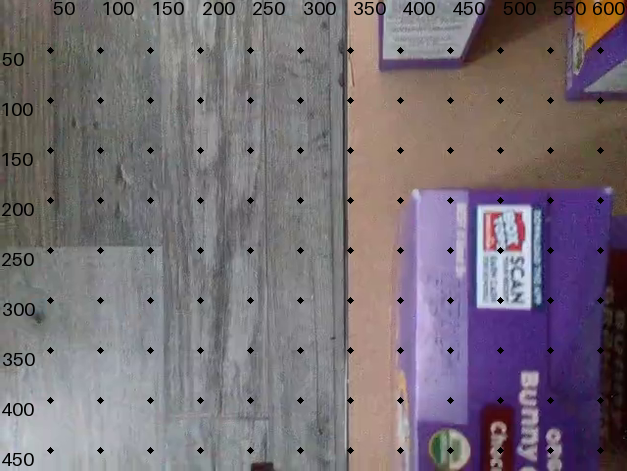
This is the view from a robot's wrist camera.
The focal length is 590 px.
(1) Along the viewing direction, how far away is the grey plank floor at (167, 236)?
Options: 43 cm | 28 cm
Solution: 43 cm
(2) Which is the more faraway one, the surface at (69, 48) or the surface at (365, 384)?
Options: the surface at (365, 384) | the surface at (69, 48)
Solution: the surface at (69, 48)
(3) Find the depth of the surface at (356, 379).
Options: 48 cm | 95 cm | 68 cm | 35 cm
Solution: 35 cm
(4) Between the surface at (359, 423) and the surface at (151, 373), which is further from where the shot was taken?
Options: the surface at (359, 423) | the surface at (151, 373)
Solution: the surface at (151, 373)
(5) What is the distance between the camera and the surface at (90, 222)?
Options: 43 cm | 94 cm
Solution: 43 cm
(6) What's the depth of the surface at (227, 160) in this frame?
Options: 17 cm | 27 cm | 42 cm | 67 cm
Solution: 42 cm
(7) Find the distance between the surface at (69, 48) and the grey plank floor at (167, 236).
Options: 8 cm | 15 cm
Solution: 15 cm
